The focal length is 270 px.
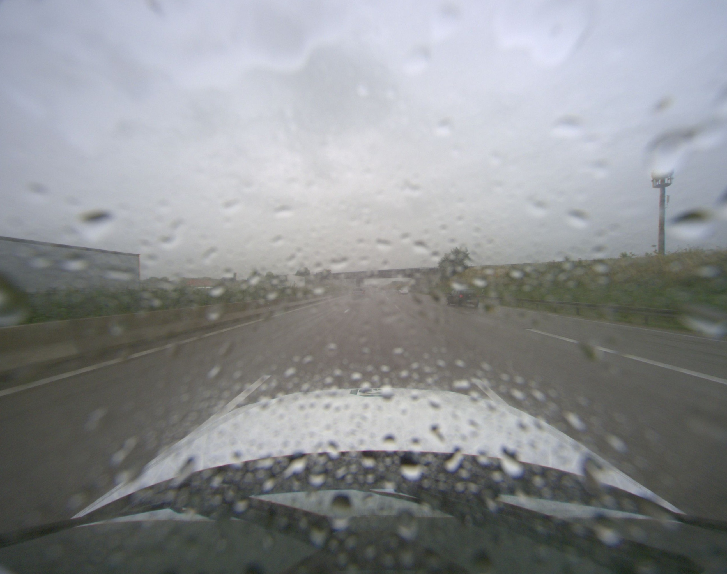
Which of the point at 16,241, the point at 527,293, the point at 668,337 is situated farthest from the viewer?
the point at 527,293

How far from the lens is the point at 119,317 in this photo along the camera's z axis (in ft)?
24.2

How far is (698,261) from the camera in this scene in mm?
14804

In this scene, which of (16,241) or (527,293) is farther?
(527,293)

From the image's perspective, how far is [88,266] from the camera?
17.7 m

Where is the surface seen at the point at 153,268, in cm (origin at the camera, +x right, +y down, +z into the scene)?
(-1811, -137, 2284)

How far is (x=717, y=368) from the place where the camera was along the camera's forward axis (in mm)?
4900

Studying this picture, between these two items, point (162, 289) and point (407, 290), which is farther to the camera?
point (407, 290)

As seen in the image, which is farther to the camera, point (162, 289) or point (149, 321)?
point (162, 289)

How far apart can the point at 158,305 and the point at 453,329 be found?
10.1 metres

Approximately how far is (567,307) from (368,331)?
17552mm

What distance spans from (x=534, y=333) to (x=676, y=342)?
10.8ft

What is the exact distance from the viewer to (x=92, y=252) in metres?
17.9

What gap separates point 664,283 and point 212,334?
22.9 meters

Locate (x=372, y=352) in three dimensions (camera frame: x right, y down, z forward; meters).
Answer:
(0.10, 1.54, 6.30)

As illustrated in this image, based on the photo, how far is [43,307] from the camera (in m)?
5.98

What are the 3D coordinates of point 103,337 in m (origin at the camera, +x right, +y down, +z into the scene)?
(-6.62, 1.30, 6.81)

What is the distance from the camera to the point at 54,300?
21.0 feet

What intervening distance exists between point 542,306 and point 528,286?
23.2 ft

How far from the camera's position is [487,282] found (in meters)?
41.0

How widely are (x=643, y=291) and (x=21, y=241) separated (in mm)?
34294

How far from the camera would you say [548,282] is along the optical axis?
2592cm

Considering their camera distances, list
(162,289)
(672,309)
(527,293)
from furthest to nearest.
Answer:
(527,293) > (672,309) > (162,289)
